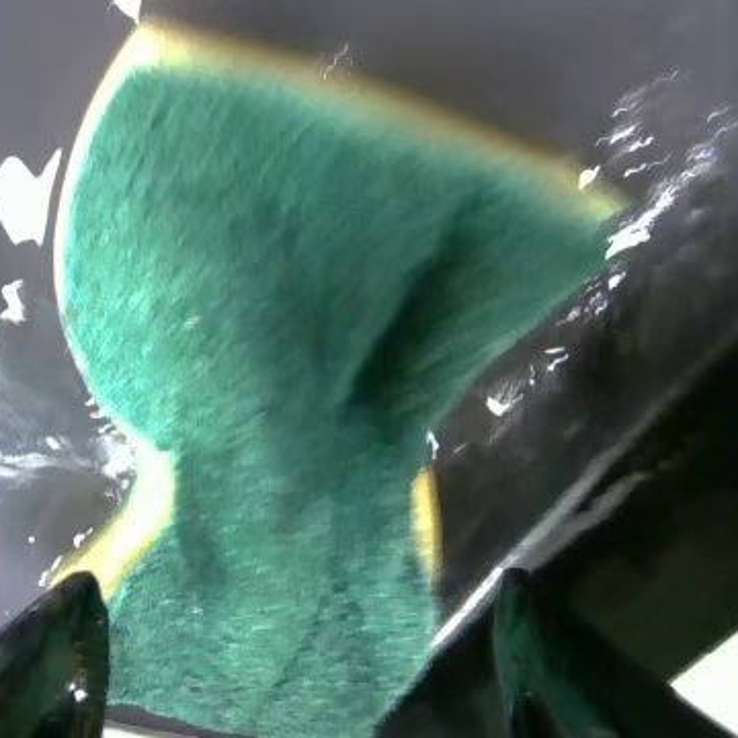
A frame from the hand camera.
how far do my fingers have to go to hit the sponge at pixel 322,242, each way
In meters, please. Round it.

0.00m to the right, 0.05m up and 0.02m forward

